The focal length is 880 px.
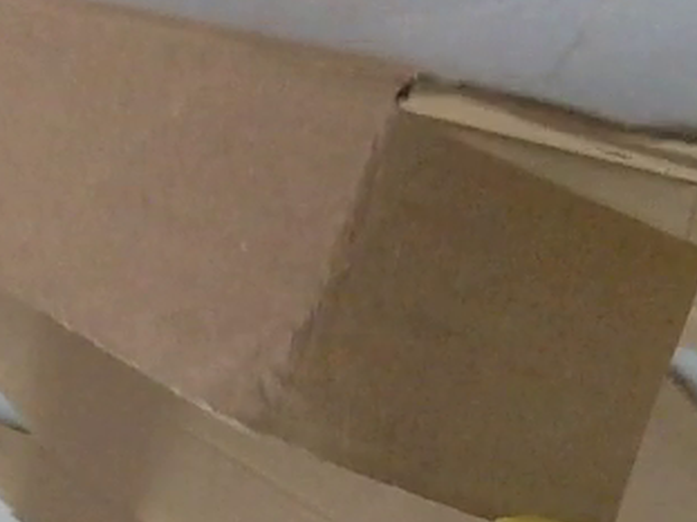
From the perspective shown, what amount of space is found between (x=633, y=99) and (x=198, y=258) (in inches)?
7.23

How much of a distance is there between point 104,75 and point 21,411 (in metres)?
0.35

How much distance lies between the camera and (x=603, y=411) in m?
0.12

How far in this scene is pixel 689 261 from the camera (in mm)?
119

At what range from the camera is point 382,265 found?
0.11 meters

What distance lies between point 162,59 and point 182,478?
280 mm

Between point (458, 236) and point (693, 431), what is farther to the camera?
point (693, 431)

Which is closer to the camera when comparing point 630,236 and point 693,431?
point 630,236

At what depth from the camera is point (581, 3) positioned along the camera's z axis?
269 millimetres

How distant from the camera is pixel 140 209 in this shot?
12.4 centimetres

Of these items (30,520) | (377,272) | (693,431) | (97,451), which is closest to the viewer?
(377,272)

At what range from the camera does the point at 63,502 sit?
0.42 meters

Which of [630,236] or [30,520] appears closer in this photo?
[630,236]

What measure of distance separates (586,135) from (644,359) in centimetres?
16.0

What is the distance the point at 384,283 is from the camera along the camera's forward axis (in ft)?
0.35

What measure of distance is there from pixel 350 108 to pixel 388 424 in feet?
0.12

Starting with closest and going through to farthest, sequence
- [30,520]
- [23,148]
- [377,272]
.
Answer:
[377,272] < [23,148] < [30,520]

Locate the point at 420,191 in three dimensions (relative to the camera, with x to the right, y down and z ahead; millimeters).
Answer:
(8, -8, 107)

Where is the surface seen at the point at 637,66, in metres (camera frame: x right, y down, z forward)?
(0.081, -0.055, 0.262)

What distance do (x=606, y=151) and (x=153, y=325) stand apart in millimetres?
183

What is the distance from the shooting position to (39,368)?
1.412ft

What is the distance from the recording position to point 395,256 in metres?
0.11

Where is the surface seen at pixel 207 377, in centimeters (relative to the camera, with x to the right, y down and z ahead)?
(-1.8, 1.5, 11.1)
